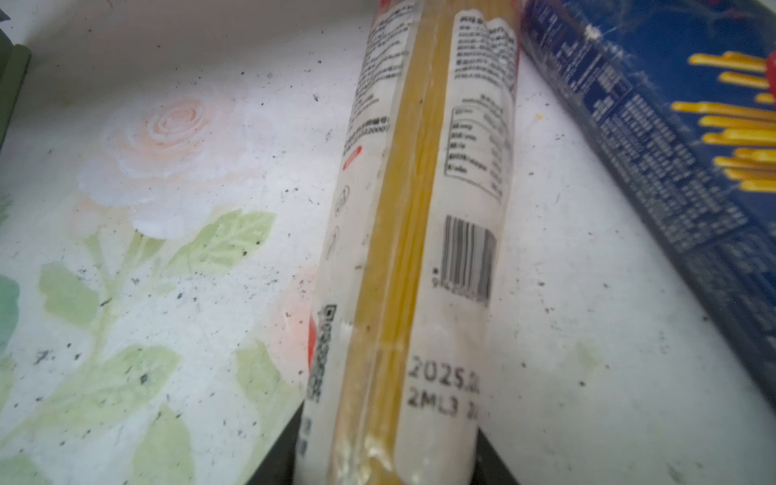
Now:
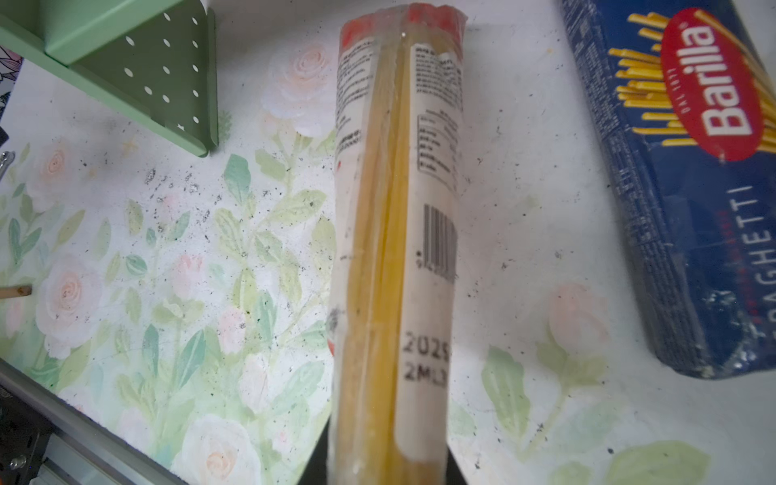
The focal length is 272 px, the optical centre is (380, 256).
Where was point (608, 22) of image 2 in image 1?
[653, 67]
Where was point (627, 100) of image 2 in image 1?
[746, 181]
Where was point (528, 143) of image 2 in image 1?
[549, 247]
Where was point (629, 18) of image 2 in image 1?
[692, 60]
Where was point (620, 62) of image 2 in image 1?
[702, 121]
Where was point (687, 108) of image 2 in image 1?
out of view
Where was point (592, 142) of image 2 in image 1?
[649, 244]
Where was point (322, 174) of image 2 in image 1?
[176, 310]
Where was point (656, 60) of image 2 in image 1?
[771, 117]
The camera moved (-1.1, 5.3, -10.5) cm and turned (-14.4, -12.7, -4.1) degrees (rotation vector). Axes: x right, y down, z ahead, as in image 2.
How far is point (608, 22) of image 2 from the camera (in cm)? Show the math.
Match in image 1: (653, 67)
Lens distortion: small, but non-square pixels can throw off triangulation
Estimated depth ≈ 16.2 cm
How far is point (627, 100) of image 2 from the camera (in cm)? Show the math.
Match in image 1: (746, 181)
Lens distortion: small, but non-square pixels can throw off triangulation
Estimated depth ≈ 15.5 cm
